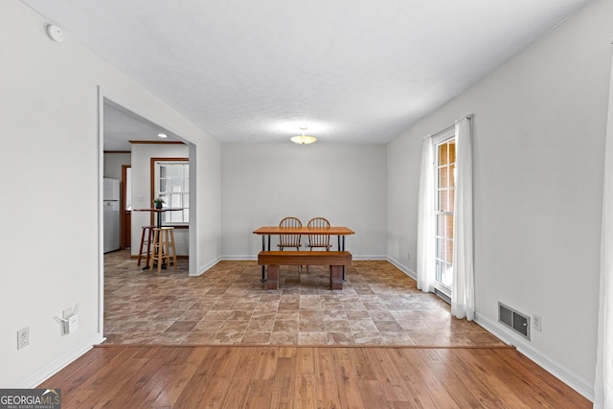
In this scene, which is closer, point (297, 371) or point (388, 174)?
point (297, 371)

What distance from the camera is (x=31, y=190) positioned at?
6.19 feet

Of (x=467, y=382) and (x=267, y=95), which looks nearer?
(x=467, y=382)

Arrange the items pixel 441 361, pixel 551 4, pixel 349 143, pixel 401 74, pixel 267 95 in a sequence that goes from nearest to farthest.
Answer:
pixel 551 4 → pixel 441 361 → pixel 401 74 → pixel 267 95 → pixel 349 143

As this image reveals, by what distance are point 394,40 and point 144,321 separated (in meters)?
3.48

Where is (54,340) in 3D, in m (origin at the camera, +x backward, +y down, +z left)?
(-2.06, 0.96, 1.78)

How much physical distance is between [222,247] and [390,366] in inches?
185

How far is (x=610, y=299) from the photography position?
156 cm

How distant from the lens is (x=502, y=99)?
8.61 feet

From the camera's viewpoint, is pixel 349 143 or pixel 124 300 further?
pixel 349 143

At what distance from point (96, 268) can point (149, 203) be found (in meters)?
4.25

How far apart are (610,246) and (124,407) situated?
287 centimetres

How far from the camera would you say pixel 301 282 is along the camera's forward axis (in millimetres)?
4559

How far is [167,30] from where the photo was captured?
6.91 ft

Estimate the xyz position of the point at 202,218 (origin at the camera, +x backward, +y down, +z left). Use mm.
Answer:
(-5105, 251, 1818)

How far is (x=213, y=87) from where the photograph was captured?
319cm

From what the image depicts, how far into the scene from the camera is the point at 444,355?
2.32 metres

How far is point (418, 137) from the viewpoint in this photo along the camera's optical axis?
181 inches

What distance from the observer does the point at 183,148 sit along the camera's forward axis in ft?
21.0

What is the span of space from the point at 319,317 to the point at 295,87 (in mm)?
2484

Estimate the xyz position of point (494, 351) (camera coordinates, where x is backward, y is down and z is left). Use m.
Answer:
(-2.39, 1.20, -1.54)

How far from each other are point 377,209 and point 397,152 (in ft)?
4.35

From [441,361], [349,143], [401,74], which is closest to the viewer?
[441,361]
